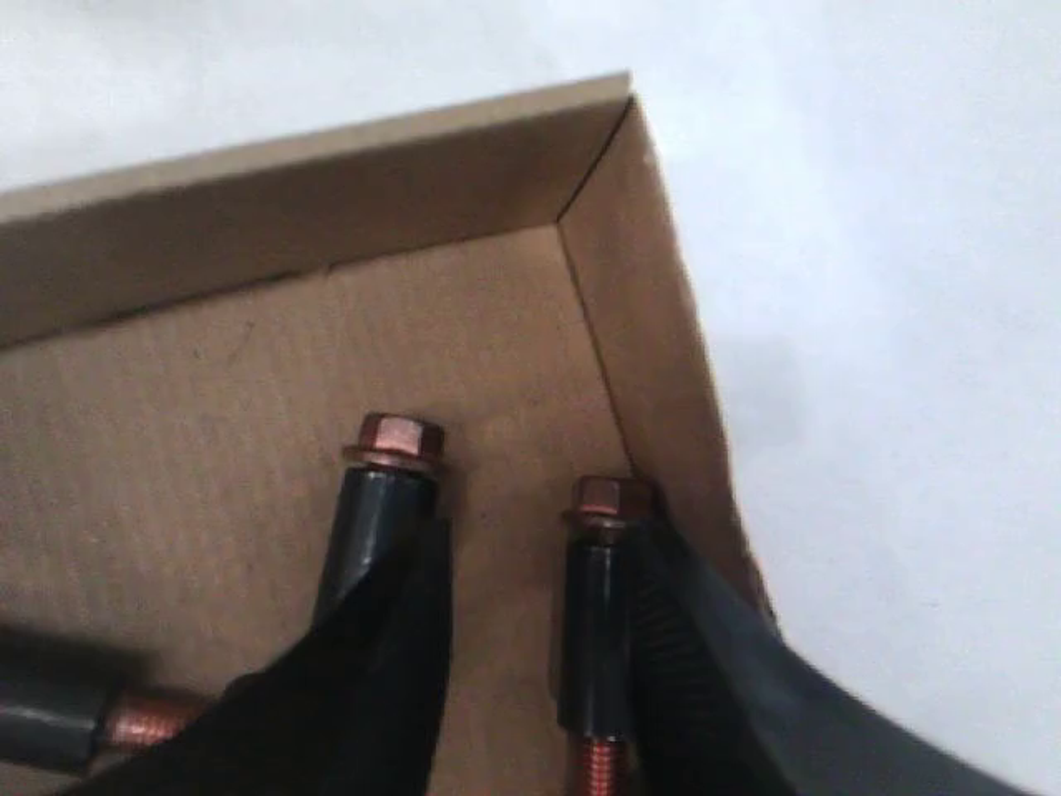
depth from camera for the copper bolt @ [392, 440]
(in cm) about 14.8 cm
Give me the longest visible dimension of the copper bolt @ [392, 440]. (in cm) about 1.6 cm
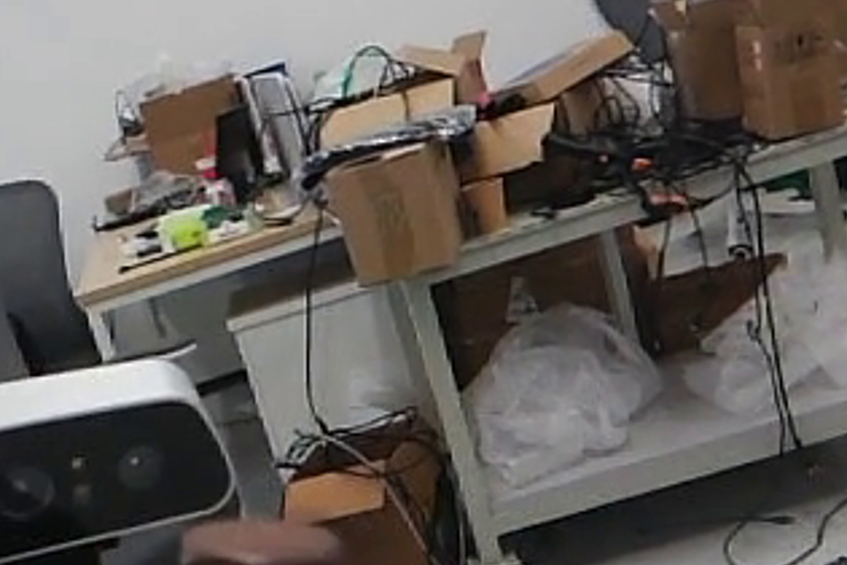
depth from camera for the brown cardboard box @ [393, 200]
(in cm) about 208.9 cm
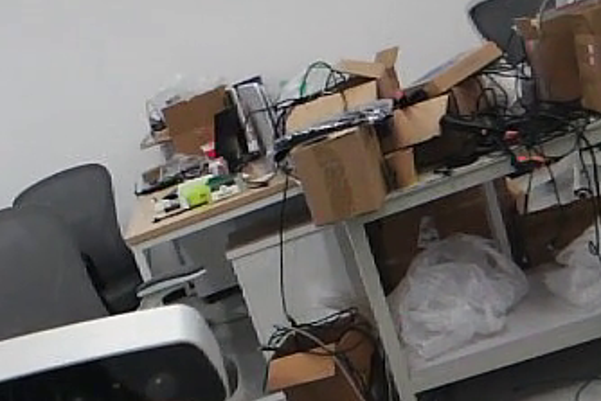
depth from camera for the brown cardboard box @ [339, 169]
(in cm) about 206.7 cm
